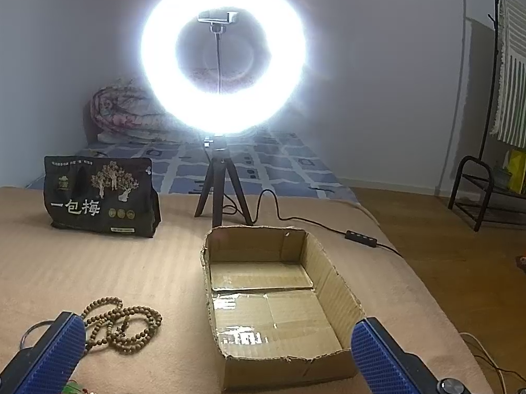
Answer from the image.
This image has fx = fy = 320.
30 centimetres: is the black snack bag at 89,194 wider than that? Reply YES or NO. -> NO
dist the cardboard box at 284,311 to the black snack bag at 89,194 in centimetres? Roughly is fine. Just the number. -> 41
